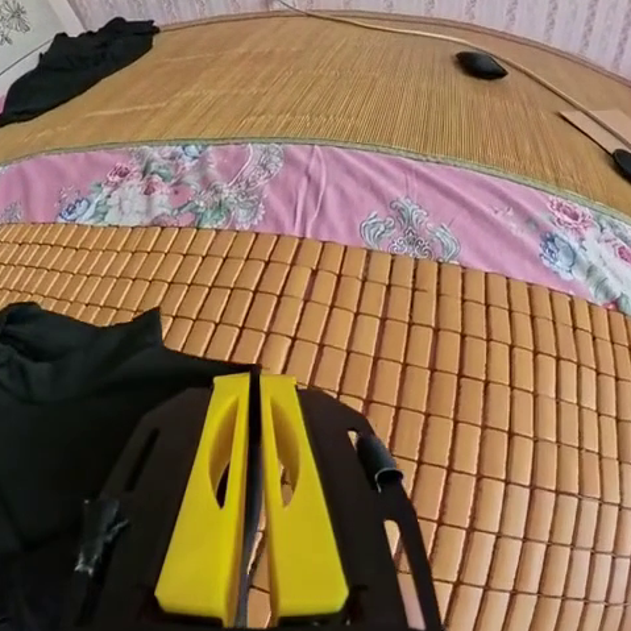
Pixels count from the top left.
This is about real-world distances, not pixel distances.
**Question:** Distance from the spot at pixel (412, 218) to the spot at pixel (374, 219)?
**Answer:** around 5.3 centimeters

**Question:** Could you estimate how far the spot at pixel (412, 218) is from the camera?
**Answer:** around 50.9 centimeters

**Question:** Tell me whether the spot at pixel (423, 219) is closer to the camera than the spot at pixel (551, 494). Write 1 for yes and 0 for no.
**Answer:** 0

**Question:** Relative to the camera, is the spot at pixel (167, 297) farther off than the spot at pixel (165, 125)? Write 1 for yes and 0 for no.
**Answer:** 0

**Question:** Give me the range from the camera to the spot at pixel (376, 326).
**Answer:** around 41.3 centimeters

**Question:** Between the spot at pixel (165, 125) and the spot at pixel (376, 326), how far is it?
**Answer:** around 65.1 centimeters

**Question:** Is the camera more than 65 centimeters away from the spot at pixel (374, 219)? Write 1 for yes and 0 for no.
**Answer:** 0

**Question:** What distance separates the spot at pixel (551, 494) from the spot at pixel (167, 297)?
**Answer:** around 48.7 centimeters

